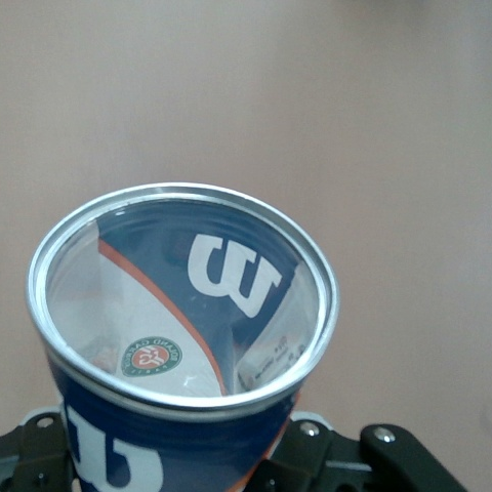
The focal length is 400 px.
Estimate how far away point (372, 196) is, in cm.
39.8
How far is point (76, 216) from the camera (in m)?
0.123
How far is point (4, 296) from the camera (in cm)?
27.8
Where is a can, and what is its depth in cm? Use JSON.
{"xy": [182, 302], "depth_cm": 15.2}
